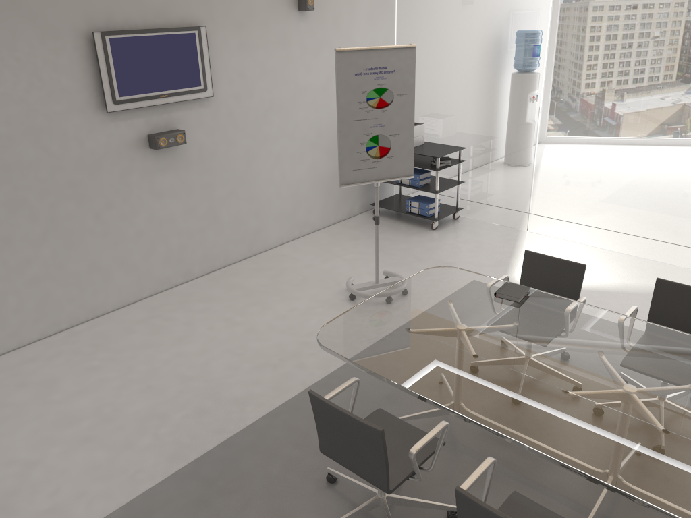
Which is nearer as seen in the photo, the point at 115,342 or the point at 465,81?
the point at 115,342

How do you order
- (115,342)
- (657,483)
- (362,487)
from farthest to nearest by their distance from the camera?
(115,342)
(362,487)
(657,483)

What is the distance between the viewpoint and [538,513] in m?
2.48

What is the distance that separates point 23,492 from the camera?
3246 millimetres

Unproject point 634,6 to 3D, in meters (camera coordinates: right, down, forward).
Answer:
(2.56, -2.23, 5.29)

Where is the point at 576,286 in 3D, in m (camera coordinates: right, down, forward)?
(1.51, 0.18, 3.91)

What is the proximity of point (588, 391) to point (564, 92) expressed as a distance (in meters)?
4.05

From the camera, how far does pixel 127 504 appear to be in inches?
123

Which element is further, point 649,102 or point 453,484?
point 649,102

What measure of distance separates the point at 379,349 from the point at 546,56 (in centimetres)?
417

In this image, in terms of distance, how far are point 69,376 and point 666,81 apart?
216 inches

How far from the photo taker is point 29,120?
169 inches

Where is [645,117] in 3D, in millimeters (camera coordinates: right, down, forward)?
(2763, -1302, 5511)

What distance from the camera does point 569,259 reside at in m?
5.94

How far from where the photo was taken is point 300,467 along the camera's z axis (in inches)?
132

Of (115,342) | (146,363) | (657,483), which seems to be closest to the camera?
(657,483)

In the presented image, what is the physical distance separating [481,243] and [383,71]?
2.48 meters

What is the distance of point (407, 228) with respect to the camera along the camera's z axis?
6.86 metres

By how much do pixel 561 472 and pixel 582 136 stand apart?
3.77 meters

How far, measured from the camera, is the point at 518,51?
612 cm

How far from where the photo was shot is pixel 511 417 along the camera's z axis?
102 inches

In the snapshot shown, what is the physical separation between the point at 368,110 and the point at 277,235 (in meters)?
2.17

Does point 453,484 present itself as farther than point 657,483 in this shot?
Yes
